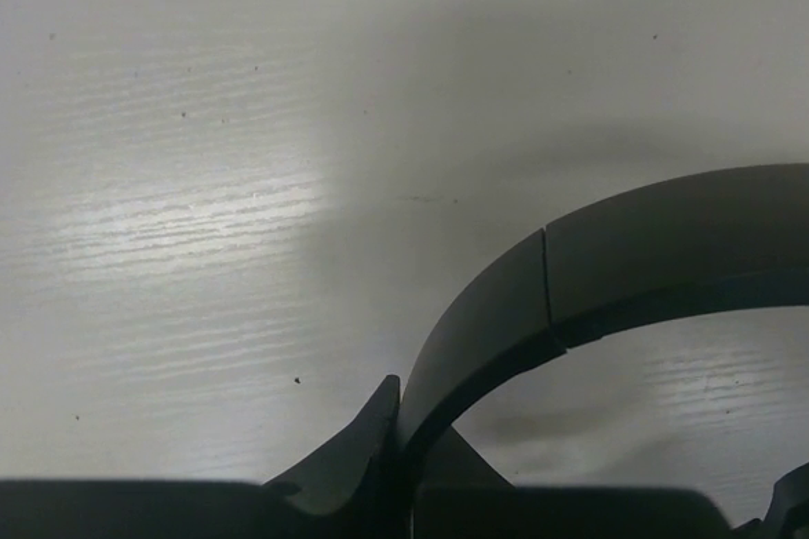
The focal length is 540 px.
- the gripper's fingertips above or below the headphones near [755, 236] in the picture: below
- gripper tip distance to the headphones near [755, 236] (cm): 10.2
